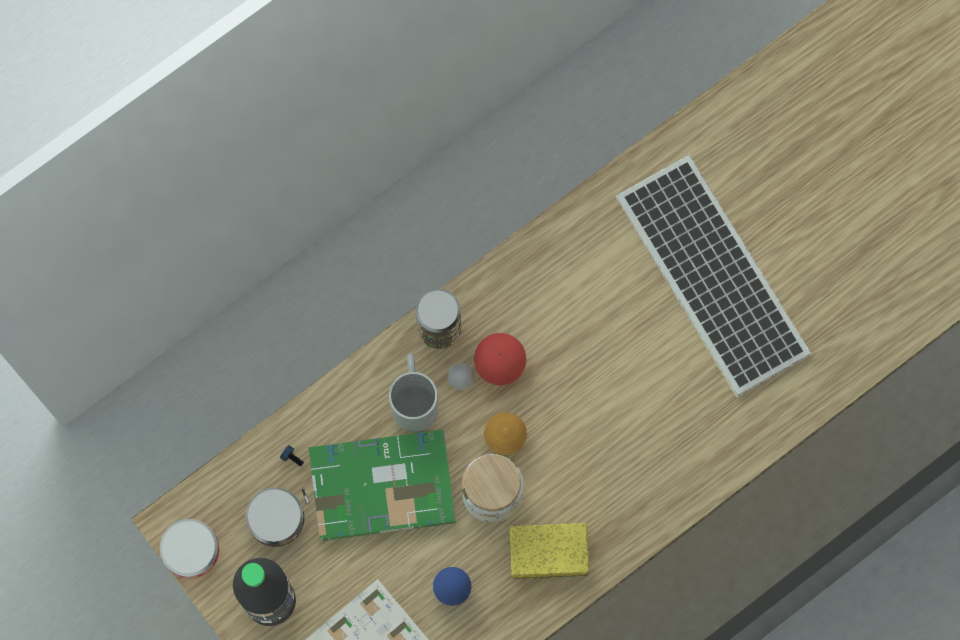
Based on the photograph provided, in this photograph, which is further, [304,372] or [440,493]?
[304,372]

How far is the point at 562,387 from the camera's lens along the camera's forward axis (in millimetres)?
4006

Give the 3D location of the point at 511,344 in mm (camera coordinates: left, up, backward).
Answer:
(-47, -36, -3952)

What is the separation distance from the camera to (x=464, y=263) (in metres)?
4.774

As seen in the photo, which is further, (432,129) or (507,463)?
(432,129)

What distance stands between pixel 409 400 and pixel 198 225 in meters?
0.492

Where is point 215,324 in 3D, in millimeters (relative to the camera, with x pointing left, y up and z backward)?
(470, -8, -4751)

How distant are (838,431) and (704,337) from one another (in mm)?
776

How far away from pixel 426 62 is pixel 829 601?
1186 millimetres

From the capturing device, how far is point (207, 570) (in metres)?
3.925

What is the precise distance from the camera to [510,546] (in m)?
3.922

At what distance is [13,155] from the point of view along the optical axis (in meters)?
4.820

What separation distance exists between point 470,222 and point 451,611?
1.050 metres

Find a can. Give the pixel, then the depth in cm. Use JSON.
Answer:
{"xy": [438, 318], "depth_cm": 390.4}

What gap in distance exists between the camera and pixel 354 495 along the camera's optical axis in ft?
12.952

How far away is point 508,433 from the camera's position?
12.897 feet

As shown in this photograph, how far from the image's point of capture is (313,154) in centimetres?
432.1
